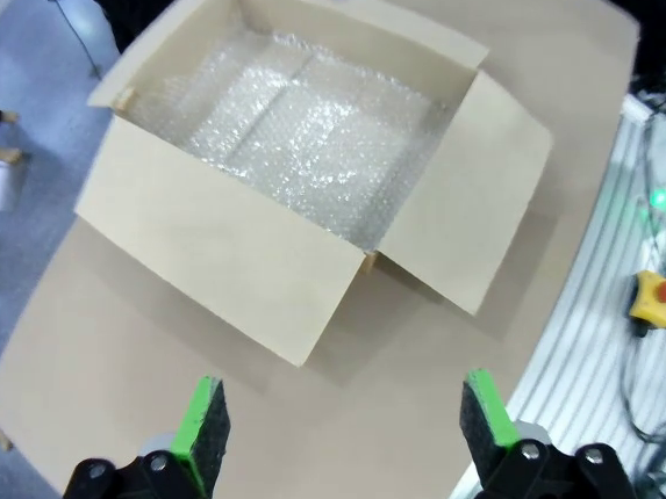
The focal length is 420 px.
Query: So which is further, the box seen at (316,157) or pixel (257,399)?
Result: the box seen at (316,157)
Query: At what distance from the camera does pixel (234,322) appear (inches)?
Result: 15.8 in
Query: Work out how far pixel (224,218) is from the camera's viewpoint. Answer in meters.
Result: 0.407 m
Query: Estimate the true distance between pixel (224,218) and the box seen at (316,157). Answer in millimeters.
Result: 162 mm
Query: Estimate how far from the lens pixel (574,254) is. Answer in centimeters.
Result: 48.1 cm
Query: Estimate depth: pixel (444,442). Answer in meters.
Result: 0.428 m
